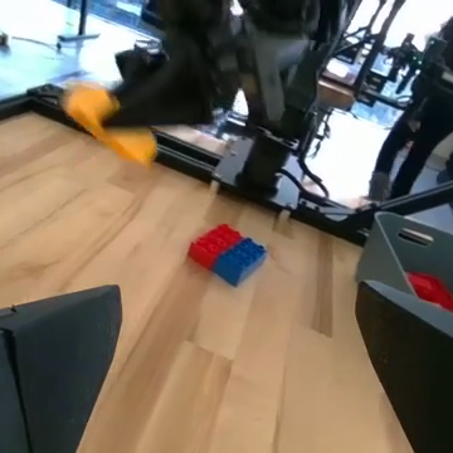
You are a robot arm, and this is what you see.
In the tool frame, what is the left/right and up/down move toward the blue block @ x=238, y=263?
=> right: 2.7 cm, down: 12.1 cm
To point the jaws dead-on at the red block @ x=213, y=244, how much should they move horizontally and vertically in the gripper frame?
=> right: 0.1 cm, down: 10.9 cm
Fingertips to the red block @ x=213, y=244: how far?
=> 33.0 cm
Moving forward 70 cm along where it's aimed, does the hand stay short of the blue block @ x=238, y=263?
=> no
